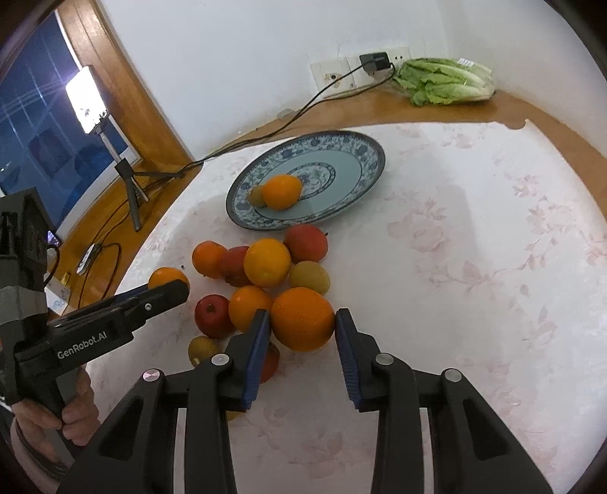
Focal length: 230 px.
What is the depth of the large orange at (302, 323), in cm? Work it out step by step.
Real size: about 3.3 cm
Edge pixels: (302, 287), (302, 351)
Size in the image = 351 - 287 = 64 px
Depth = focal length * real size / size in the image = 230 * 3.3 / 64 = 11.9 cm
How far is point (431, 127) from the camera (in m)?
0.246
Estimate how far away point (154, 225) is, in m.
0.352
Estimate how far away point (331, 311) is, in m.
0.116
